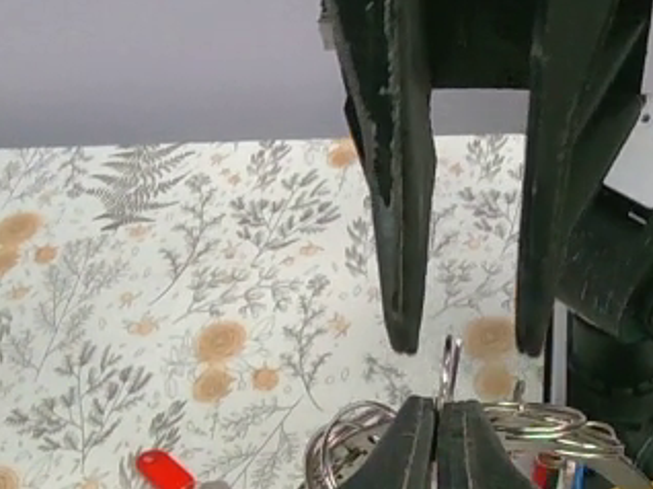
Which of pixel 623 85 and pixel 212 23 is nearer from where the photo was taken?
pixel 623 85

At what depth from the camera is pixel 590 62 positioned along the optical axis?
138mm

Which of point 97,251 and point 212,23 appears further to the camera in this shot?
point 212,23

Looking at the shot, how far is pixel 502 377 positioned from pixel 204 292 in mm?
254

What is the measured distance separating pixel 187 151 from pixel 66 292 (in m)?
0.19

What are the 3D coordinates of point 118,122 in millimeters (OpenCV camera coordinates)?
(-212, -124, 884)

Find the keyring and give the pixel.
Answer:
(534, 420)

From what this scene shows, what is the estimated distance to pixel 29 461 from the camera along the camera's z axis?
0.57 m

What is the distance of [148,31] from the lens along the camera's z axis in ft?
2.62

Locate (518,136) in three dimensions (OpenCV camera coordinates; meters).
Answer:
(0.174, -0.097, 0.716)

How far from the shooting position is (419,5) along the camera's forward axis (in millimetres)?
171

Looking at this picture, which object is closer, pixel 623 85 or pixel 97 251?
pixel 623 85

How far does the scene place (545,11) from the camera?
138mm

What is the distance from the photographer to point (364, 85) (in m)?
0.15

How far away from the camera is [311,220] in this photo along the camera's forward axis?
2.276ft

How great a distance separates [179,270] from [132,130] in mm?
260

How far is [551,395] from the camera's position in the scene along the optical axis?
1.700 ft

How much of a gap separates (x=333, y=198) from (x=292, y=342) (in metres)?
0.16
